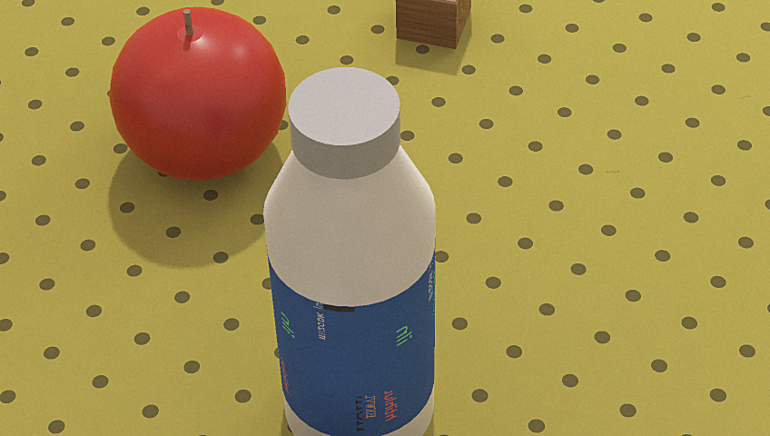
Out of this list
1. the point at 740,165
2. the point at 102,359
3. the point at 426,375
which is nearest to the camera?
the point at 426,375

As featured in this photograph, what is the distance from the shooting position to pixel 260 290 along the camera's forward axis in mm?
574

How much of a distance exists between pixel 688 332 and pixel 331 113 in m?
0.181

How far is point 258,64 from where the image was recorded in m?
0.578

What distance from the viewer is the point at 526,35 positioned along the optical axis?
659 millimetres

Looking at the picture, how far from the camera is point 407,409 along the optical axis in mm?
511

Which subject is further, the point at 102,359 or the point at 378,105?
the point at 102,359

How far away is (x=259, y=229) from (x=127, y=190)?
0.054 m

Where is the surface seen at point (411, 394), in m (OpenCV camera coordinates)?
(0.008, 0.055, 0.508)

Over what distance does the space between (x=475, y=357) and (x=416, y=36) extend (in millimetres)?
158

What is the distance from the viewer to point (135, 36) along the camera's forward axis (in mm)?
585

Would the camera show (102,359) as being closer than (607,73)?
Yes

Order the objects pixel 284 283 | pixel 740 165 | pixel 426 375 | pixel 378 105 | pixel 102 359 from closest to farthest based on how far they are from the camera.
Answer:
pixel 378 105, pixel 284 283, pixel 426 375, pixel 102 359, pixel 740 165

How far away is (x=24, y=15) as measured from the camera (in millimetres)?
673

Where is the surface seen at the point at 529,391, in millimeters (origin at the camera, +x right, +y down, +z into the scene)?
(48, 58, 543)

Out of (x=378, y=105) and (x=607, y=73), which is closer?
(x=378, y=105)

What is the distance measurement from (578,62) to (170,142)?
173 mm

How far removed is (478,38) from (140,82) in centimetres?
15.3

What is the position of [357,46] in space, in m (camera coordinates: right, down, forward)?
(-0.011, -0.069, 0.657)

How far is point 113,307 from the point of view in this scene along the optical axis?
1.870ft

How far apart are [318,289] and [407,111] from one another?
0.184 metres

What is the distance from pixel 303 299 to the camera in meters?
0.468

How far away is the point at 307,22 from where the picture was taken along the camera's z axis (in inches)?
26.27
